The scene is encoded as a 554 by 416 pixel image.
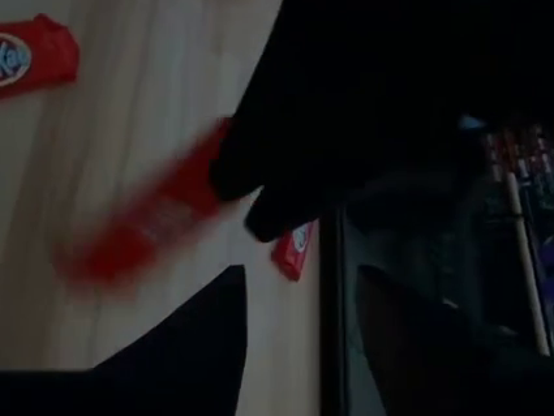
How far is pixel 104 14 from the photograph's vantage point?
250 millimetres

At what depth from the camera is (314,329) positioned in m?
0.379

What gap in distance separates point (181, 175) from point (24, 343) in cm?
11.6

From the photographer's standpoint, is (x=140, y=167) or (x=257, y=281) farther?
(x=257, y=281)

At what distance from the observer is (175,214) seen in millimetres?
132

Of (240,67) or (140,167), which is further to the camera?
(240,67)

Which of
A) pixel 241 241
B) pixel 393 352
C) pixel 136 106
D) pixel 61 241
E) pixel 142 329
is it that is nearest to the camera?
pixel 393 352

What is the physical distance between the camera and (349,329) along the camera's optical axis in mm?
396

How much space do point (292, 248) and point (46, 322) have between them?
205 mm

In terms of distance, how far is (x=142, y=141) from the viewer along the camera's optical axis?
25.7cm

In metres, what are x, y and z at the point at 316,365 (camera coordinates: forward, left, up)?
(0.370, -0.034, -0.138)

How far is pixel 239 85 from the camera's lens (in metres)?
0.354

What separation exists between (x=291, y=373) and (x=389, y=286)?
10.80 inches

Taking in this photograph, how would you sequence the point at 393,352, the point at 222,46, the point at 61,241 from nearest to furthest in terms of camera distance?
the point at 393,352
the point at 61,241
the point at 222,46

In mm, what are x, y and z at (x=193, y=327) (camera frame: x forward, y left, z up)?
(69, 14, -20)

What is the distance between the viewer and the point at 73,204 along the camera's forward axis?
21.1 cm

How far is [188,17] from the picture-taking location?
315 millimetres

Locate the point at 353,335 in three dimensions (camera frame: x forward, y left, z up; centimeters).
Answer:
(40.1, -7.2, -12.1)

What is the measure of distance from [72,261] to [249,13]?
287mm

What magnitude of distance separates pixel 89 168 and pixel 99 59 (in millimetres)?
68

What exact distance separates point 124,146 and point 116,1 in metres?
0.094

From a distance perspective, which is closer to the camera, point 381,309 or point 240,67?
point 381,309

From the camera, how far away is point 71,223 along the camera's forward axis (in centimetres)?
20.8
